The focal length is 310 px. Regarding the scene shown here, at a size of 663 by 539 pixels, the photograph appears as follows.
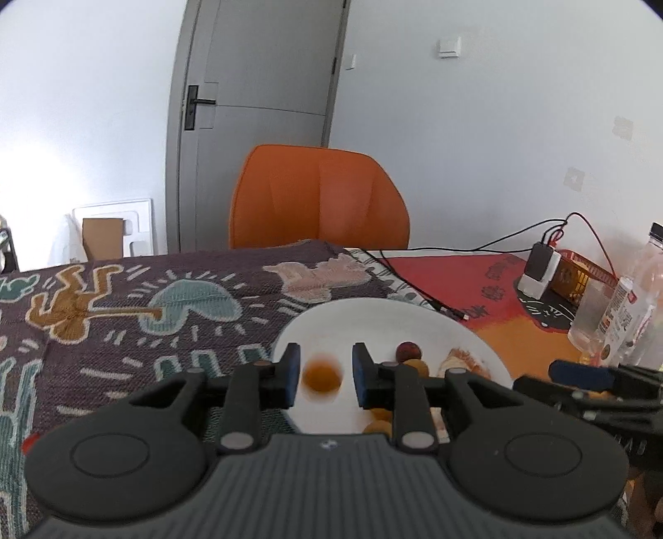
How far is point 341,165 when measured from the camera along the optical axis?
778mm

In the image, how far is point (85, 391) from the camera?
0.181 m

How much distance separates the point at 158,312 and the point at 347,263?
10.74 inches

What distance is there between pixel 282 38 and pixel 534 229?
1466 mm

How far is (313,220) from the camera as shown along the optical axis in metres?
0.765

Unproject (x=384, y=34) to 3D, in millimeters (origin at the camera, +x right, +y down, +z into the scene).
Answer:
(255, -1101, 1063)

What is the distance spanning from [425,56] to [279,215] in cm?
86.4

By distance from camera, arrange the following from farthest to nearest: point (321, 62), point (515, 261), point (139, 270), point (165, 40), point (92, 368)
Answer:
point (321, 62) > point (165, 40) > point (515, 261) > point (139, 270) > point (92, 368)

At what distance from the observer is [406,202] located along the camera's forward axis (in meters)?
1.145

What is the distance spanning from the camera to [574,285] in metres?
0.491

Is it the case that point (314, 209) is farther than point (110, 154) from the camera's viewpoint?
No

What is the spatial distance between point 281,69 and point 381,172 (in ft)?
3.366

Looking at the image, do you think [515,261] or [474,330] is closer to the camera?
[474,330]

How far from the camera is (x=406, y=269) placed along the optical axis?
1.674 feet

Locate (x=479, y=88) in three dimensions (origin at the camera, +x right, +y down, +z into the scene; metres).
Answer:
(0.472, -0.592, 0.746)

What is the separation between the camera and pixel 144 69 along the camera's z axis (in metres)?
1.021

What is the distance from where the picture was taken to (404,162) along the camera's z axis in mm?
1128

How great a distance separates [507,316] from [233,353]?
15.40 inches

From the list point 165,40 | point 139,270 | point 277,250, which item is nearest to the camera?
point 139,270

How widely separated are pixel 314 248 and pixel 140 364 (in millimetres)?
346

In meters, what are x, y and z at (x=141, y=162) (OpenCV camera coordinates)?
(-0.918, -0.564, 1.241)

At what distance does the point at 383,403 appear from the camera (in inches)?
3.84

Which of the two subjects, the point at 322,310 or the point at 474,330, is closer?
the point at 322,310
